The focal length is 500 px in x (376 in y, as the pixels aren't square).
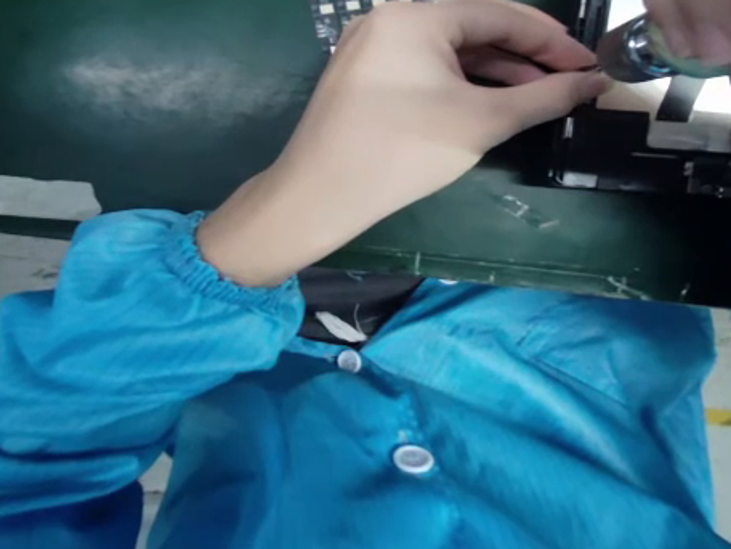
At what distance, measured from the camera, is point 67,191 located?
0.23 m

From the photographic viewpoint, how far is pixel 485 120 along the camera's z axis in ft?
0.52

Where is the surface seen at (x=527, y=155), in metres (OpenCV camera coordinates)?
(0.078, -0.074, 0.230)

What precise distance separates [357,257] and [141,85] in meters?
0.15

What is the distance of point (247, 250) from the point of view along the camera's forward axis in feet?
0.59

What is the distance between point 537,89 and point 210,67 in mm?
146

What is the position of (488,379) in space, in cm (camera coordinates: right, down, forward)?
(8.4, 8.8, 38.4)

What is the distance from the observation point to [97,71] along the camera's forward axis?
207 mm

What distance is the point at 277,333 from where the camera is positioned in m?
0.22

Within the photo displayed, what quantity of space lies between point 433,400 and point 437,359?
0.04 m

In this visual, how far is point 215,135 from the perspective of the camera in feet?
0.73

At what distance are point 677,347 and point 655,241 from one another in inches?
8.20

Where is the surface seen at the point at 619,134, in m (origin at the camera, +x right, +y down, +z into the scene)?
(0.108, -0.077, 0.200)

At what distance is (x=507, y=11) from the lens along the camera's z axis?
0.16 m

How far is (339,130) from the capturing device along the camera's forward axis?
15.7cm

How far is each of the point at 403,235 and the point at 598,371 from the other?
0.780ft

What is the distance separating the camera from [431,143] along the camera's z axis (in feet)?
0.53
